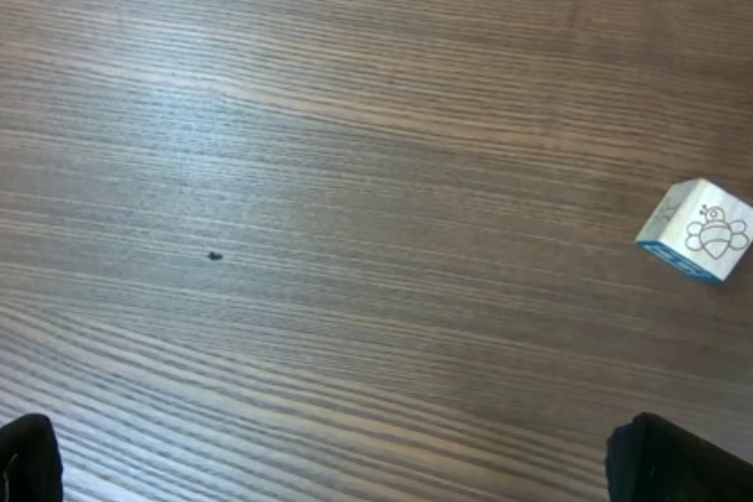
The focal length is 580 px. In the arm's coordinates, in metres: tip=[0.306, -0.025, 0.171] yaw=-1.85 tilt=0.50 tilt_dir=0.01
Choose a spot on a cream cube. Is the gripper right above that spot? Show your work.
Cream cube: at (700, 230)
Going straight down, the gripper lands at: (401, 321)
Offset right in the image ≈ 0.119 m
Offset up in the image ≈ 0.042 m
Image right, in the arm's axes = (cos(yaw), sin(yaw)) = (cos(-1.85), sin(-1.85)) = (-0.276, -0.961)
Image up, in the arm's axes = (-sin(yaw), cos(yaw)) = (0.961, -0.276)
Move = offset right · image right + offset up · image up = 0.119 · (-0.276, -0.961) + 0.042 · (0.961, -0.276) = (0.008, -0.126) m
Target = tip + move = (0.306, -0.025) + (0.008, -0.126) = (0.314, -0.151) m
Length of the move = √(0.008² + (-0.126)²) = 0.126 m
Lined up (within 0.02 m)? 0.126 ≥ 0.02, so no
